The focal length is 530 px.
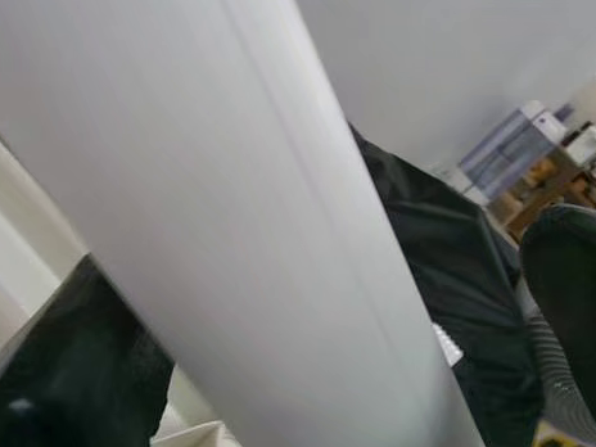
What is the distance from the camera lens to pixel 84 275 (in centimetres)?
7.1

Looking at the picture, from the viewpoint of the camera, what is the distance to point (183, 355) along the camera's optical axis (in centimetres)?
6.5

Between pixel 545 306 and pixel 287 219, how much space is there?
0.184 feet

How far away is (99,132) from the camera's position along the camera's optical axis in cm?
5.8

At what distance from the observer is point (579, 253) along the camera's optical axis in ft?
0.258

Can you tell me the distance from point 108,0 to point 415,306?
53mm

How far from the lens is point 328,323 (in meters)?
0.062

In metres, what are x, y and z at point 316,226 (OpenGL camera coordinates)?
(0.002, 0.000, -0.060)

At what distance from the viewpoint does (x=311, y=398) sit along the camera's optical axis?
6.3 centimetres

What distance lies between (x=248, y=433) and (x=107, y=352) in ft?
0.066

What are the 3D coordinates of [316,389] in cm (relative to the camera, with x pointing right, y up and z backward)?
(0.2, -2.0, -6.3)

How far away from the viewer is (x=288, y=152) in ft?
0.193

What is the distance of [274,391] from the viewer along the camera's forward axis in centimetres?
6.2

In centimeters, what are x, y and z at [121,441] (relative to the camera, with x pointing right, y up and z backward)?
(-2.2, -2.7, -6.6)

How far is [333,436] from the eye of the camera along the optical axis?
0.216 ft

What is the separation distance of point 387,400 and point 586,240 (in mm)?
39

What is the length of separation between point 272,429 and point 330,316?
0.63 inches
